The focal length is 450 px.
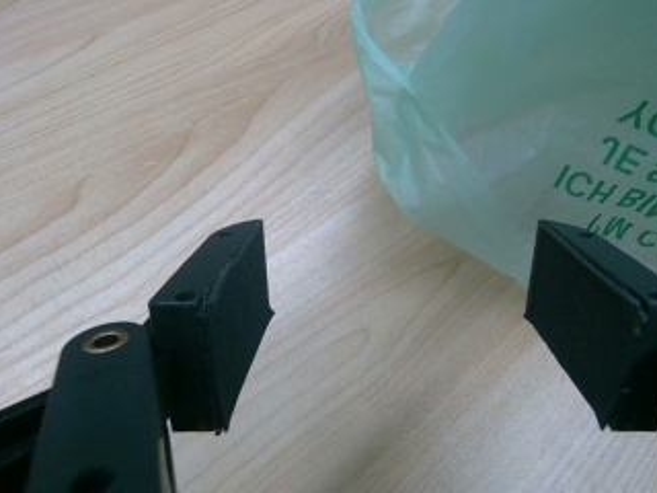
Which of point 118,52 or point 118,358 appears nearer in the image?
point 118,358

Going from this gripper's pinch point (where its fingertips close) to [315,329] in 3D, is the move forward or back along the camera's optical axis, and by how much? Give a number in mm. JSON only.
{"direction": "forward", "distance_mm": 52}

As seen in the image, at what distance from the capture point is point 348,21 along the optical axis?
0.267 metres

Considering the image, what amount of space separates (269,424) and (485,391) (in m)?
0.074

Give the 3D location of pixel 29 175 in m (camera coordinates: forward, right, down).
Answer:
(0.205, -0.130, -0.031)

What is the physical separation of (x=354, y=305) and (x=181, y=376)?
0.330ft

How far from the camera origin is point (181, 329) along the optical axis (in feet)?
0.237

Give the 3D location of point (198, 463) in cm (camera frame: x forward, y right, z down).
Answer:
(14.2, -4.0, 6.8)

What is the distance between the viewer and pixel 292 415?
14.9 centimetres

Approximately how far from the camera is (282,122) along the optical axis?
221 mm

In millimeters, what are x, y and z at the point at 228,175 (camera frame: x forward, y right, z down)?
(203, -44, -32)

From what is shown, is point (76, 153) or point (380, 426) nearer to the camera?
point (380, 426)

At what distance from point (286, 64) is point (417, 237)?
0.420 feet

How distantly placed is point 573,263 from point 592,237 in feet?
0.035

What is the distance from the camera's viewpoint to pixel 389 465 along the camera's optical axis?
14.0cm

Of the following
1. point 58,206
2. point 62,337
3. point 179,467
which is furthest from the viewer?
point 58,206

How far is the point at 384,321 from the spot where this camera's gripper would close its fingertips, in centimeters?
5.7

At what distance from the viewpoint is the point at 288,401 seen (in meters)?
0.151

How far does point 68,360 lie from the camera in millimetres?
67

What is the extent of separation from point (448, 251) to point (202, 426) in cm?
13.0

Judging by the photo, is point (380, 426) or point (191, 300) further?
point (380, 426)

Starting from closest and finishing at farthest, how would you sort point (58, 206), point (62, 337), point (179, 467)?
point (179, 467) < point (62, 337) < point (58, 206)

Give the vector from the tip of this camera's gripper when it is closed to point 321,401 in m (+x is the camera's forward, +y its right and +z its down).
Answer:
(0.038, -0.021, 0.045)

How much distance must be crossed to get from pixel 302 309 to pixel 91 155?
12.5 cm

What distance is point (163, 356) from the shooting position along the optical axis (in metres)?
0.073

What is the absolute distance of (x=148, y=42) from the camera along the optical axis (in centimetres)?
25.6

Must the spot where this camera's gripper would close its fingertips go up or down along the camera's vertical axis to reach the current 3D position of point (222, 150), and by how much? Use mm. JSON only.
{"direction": "up", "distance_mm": 52}
